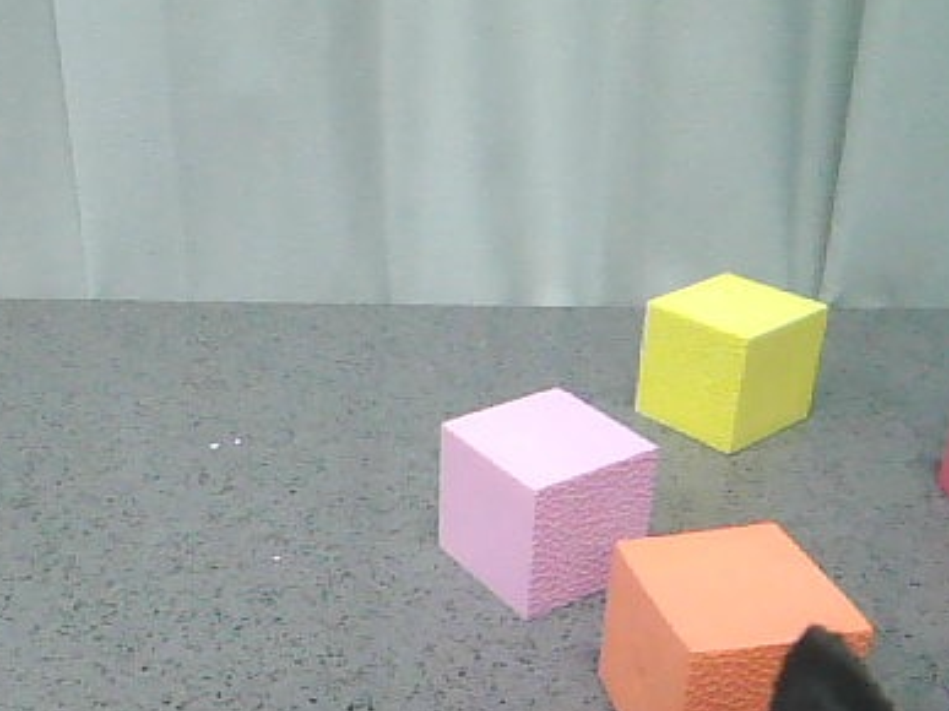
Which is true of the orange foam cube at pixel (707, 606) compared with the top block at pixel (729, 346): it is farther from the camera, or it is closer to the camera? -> closer
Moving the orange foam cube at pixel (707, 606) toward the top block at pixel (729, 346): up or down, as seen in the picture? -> up
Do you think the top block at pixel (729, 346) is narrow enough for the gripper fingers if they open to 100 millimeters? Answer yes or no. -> Yes.
